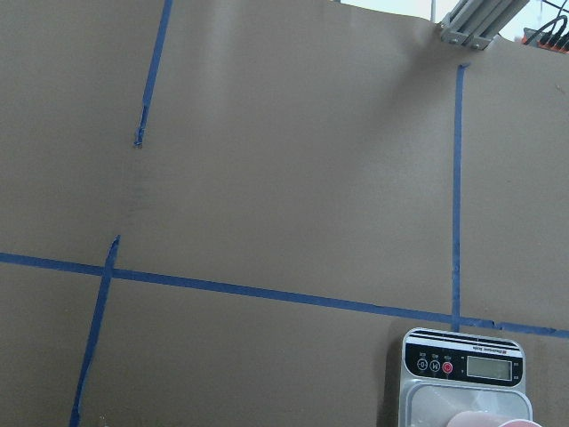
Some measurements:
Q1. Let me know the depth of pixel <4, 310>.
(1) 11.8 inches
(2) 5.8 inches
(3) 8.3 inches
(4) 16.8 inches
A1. (4) 16.8 inches

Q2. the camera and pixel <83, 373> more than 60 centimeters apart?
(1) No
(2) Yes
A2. (1) No

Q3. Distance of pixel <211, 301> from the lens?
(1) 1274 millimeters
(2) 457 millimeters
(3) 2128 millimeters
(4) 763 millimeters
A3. (2) 457 millimeters

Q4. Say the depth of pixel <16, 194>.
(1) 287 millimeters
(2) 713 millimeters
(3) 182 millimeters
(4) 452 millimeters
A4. (4) 452 millimeters

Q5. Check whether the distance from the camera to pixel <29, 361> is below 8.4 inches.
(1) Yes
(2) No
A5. (2) No

